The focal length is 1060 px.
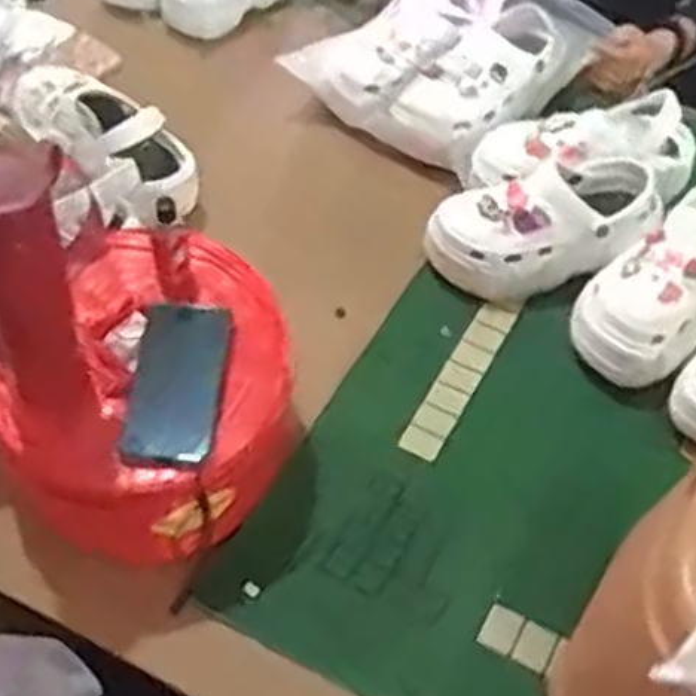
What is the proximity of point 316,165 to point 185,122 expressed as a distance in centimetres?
29.3

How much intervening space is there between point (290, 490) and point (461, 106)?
0.526m

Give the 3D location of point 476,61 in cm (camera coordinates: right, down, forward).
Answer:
(15.1, -33.5, 126.9)

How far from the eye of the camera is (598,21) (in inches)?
54.85

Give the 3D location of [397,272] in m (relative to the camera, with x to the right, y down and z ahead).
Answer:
(0.055, -0.082, 1.175)

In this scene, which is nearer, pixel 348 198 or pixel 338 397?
pixel 338 397

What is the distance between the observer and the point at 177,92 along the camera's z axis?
4.687ft

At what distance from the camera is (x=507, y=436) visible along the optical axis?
1.056 metres

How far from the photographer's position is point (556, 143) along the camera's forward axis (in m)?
1.180

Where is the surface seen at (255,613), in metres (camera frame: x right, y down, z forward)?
(-0.081, 0.231, 0.916)

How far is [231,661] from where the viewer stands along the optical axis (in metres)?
0.888

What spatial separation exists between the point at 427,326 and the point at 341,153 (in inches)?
9.13

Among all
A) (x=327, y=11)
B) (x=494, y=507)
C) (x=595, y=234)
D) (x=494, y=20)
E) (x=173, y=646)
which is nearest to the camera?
(x=173, y=646)

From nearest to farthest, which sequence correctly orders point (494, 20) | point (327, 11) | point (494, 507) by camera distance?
point (494, 507) < point (494, 20) < point (327, 11)

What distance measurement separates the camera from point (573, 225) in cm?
113.7

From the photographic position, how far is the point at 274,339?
0.941 m

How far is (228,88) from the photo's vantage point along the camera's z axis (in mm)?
1466

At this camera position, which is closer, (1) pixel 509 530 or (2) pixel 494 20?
(1) pixel 509 530

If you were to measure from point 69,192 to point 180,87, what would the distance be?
1.305ft

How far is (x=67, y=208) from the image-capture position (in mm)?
1076

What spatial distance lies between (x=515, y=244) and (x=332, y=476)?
322mm

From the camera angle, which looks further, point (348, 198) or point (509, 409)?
point (348, 198)

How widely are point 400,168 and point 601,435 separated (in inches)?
15.27
